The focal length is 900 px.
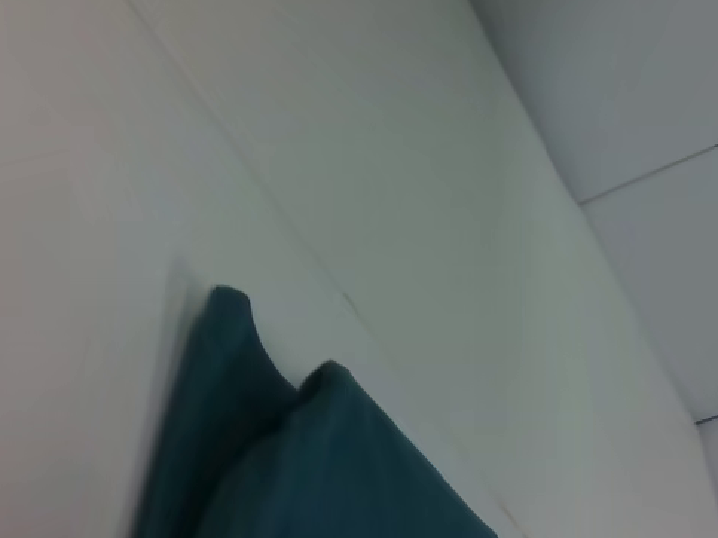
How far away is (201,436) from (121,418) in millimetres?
28

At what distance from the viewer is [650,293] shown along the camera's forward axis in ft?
3.512

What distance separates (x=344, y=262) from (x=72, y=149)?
159 mm

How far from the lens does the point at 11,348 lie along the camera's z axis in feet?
0.679

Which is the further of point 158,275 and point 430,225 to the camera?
point 430,225

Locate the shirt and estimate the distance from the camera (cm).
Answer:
(326, 529), 28.1 cm

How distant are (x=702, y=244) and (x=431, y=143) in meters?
0.553

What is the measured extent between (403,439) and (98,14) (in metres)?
0.189

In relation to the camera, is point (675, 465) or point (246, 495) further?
point (675, 465)

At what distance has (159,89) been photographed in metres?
0.310

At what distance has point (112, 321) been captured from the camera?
24.2 centimetres

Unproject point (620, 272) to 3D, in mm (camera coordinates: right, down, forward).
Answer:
(303, 5, 1058)

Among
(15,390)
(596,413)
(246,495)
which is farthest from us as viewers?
(596,413)

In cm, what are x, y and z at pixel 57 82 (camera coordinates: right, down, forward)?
(-8.6, -5.3, 26.1)

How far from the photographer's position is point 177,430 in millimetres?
244

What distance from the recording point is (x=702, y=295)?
106.3 cm

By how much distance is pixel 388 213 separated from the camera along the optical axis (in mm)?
467

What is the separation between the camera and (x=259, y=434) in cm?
27.4
